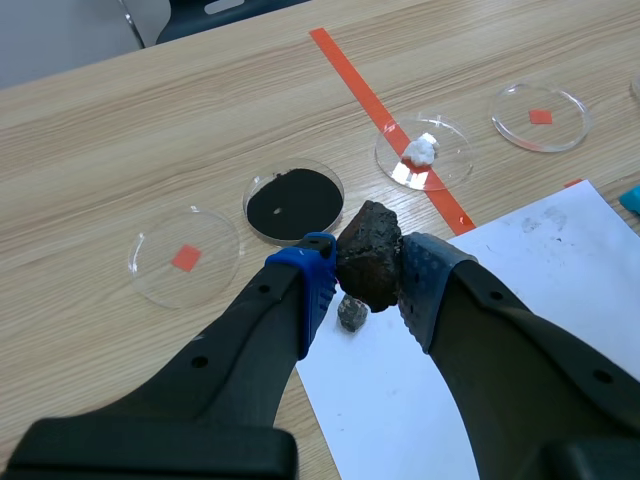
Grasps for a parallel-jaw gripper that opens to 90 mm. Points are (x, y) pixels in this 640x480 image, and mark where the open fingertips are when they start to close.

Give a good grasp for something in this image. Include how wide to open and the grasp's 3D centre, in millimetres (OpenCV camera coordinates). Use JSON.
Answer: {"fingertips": [[410, 175], [430, 131]], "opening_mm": 60, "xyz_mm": [91, -88, 365]}

